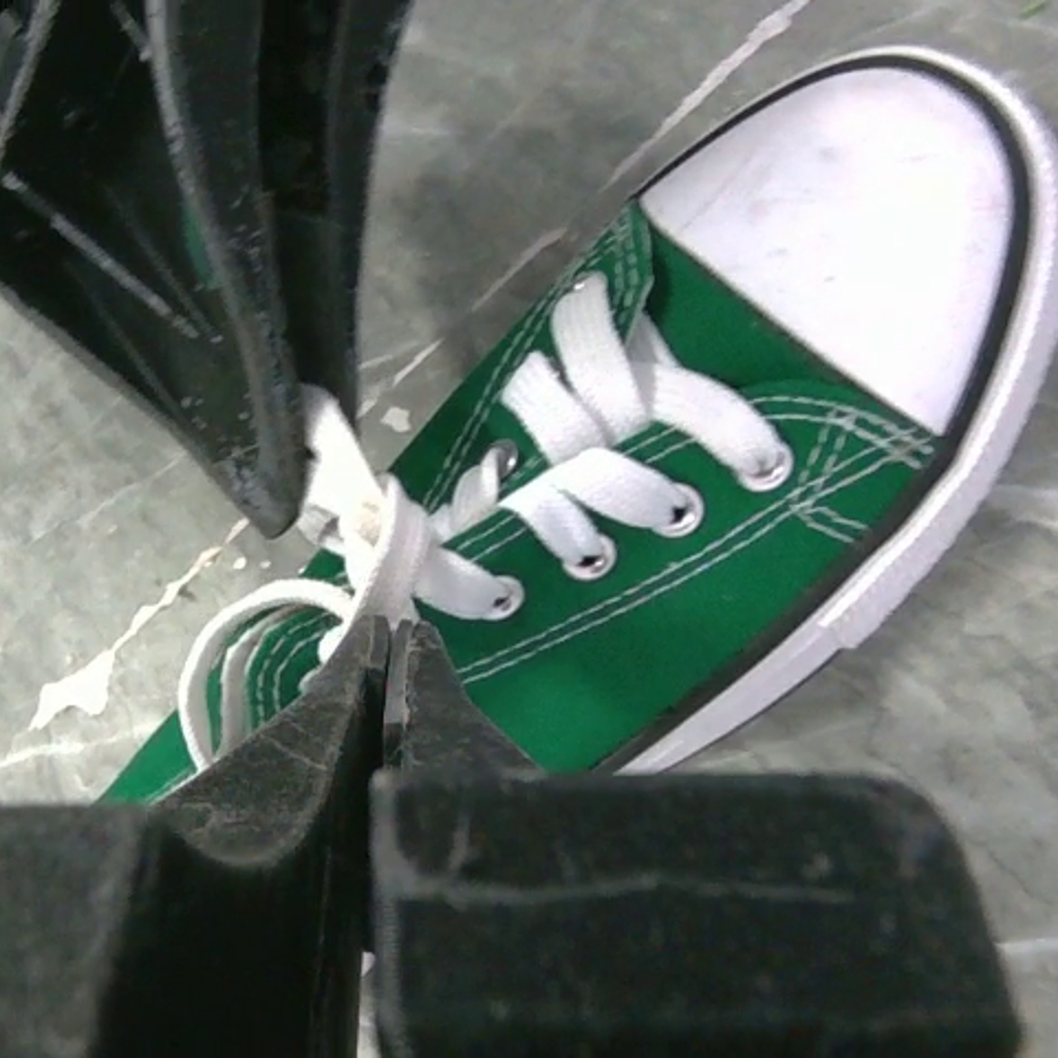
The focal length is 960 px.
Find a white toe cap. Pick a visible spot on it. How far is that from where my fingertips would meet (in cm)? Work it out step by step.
Where the fingertips would meet: pixel (399, 645), depth ≈ 14.9 cm
White toe cap: pixel (843, 199), depth ≈ 16.1 cm
Forward = object depth - fingertip depth = 16.1 - 14.9 = 1.2 cm
Right of the fingertips ≈ 7.5 cm
Down from the fingertips ≈ -7.4 cm
Total distance = √(forward² + right² + down²) = √(1.2² + 7.5² + (-7.4)²) = 10.6 cm
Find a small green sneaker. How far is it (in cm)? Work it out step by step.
Pixel: (695, 474)
Edges: (501, 344), (745, 722)
Apparent size = √((745 - 501)² + (722 - 344)²) = 450 px
Real size ≈ 8.6 cm
Depth = focal length × real size / apparent size = 960 × 8.6 / 450 = 18.3 cm
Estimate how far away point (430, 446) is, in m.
0.19
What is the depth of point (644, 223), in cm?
17.9
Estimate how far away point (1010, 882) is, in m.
0.17
